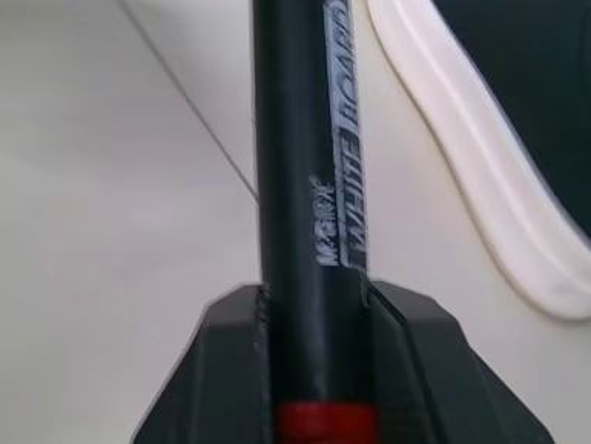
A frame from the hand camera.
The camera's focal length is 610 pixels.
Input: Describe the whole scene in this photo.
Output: A black whiteboard marker with silvery lettering and a red band at its lower end sits between two dark gripper fingers. Behind it is a pale, whitish surface with a thin dark line running diagonally on the left. At the upper right is part of a dark object with a thick, rounded white rim.
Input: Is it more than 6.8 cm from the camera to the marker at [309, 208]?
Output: Yes
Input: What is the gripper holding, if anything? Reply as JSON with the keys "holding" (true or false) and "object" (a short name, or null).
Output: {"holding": true, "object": "whiteboard marker"}
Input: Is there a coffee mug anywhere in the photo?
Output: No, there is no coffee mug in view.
